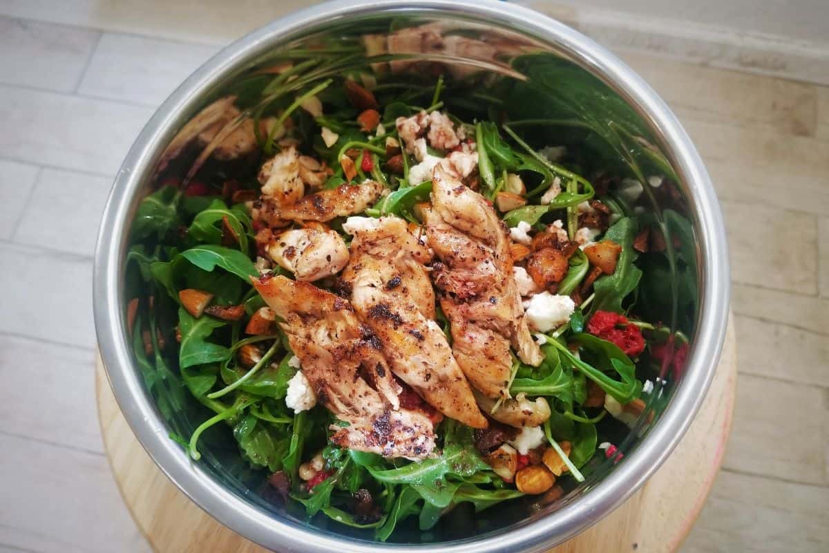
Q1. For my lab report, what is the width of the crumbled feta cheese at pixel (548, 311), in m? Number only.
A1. 0.015

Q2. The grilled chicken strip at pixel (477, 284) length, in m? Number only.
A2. 0.090

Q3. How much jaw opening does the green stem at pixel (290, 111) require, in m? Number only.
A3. 0.003

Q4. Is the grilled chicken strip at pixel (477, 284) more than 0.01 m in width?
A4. yes

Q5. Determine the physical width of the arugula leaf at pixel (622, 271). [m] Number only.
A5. 0.018

